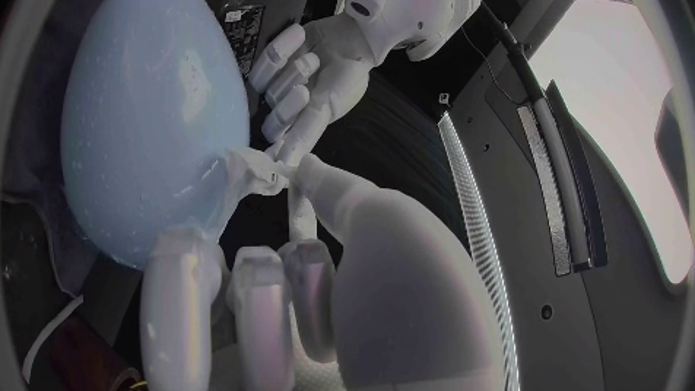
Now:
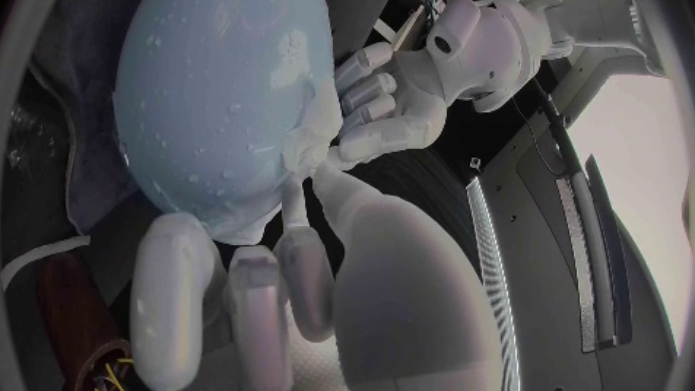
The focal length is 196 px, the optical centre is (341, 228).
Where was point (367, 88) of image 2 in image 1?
[287, 78]
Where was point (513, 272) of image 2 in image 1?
[490, 200]
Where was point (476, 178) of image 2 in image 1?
[447, 113]
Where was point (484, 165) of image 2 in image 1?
[452, 99]
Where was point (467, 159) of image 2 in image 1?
[436, 95]
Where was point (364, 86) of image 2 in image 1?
[283, 78]
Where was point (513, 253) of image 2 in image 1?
[489, 181]
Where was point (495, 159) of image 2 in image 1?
[463, 92]
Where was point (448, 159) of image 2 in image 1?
[415, 98]
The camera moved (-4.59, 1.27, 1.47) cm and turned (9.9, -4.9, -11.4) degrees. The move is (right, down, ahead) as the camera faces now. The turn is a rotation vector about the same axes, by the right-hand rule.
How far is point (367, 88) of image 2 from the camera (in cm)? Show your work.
Match in image 1: (287, 78)
Lens distortion: too large to triangulate
Depth by eye ≈ 18.4 cm
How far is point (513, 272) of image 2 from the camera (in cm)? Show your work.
Match in image 1: (490, 200)
Lens distortion: too large to triangulate
Depth by eye ≈ 134.7 cm
